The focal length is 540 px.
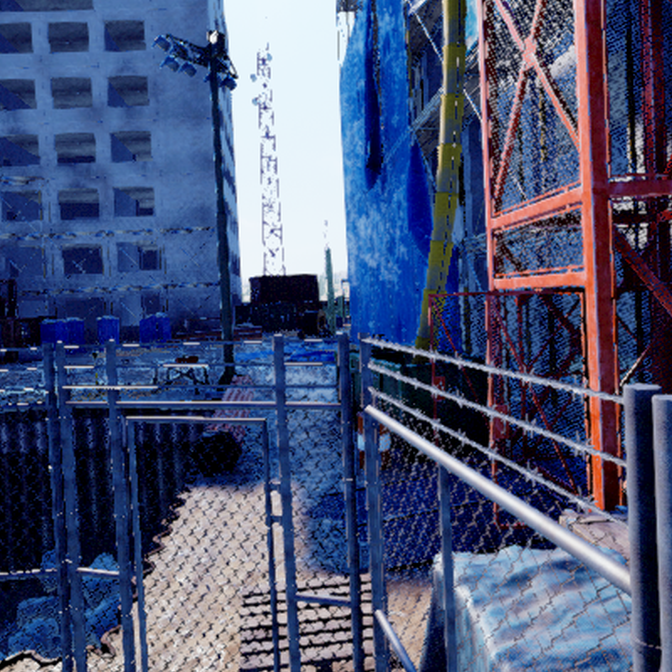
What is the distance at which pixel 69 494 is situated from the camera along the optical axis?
354 centimetres

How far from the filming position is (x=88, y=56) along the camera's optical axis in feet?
122

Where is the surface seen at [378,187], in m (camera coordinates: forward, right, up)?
(21.81, 1.71, 6.15)

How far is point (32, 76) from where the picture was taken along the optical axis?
121ft

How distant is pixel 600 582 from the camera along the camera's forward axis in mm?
3783

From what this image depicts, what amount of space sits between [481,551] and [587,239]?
3.47 meters

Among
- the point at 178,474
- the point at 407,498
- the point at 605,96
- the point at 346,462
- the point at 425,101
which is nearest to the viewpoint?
the point at 346,462

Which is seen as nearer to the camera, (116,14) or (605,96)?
(605,96)

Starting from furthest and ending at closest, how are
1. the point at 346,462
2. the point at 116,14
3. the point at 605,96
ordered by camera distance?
the point at 116,14 → the point at 605,96 → the point at 346,462

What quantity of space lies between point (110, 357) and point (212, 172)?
126 feet

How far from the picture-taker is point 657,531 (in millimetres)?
1012

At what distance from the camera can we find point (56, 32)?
39.1m

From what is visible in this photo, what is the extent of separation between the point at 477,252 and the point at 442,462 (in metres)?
14.7

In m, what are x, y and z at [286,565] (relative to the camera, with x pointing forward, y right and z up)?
(3.20, -0.30, -1.33)

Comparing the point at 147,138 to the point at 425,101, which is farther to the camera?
the point at 147,138

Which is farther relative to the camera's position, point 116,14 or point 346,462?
point 116,14

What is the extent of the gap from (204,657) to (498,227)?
6478 mm

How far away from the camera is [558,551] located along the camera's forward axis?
4158 mm

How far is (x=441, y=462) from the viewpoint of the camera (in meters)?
2.02

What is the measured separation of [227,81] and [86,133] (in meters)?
25.8

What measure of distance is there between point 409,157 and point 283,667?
15.0 meters

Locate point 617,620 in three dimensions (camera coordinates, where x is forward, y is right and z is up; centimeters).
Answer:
(335, 165, -167)

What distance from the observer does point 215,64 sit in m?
16.4
